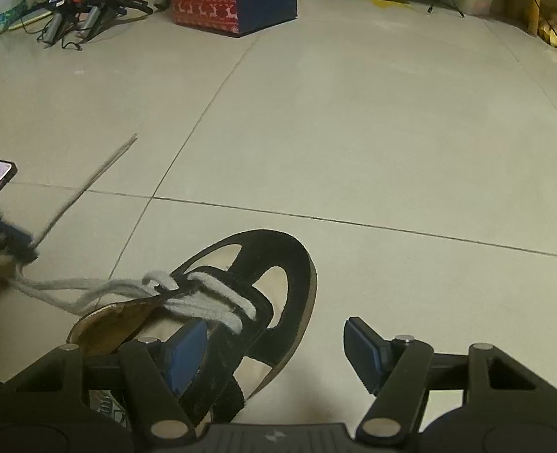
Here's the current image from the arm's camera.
In terms of distance to the camera, between point (397,302) and the floor @ (377,151) the larger belongs to the floor @ (377,151).
The distance between the lens and point (177,313) is 193 millimeters.
Of point (452,243) and point (64,186), the camera is farther from point (64,186).
Point (130,141) appears at a camera distance of 408 millimeters.
As the crow flies, the floor @ (377,151) to point (130,141) is 292 millimeters.
The distance between the lens and point (62,6) is 696 millimeters.
